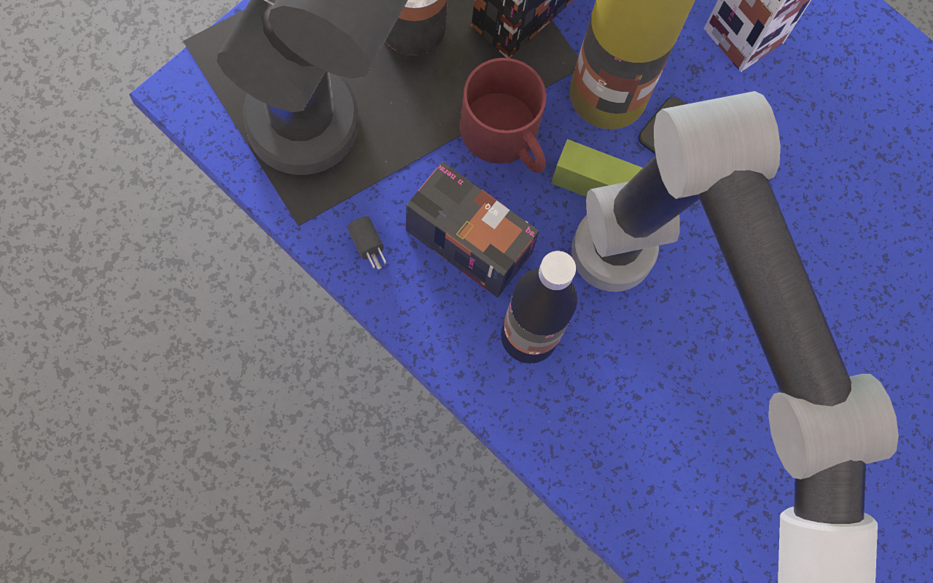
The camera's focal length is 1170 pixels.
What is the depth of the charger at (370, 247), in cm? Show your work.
True size: about 5.7 cm
Edge pixels: (356, 219), (380, 268)
Size in the image = sqrt((380 - 356)^2 + (268 - 219)^2) = 55 px
Distance from the camera = focal length * true size / size in the image = 1170 * 5.7 / 55 = 121.3 cm
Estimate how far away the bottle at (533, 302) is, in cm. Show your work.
True size: about 5.8 cm
Edge pixels: (513, 292), (569, 320)
Size in the image = sqrt((569 - 513)^2 + (320 - 292)^2) = 63 px
Distance from the camera = focal length * true size / size in the image = 1170 * 5.8 / 63 = 107.7 cm
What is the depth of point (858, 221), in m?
1.28
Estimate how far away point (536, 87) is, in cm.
123.6
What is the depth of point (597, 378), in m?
1.21
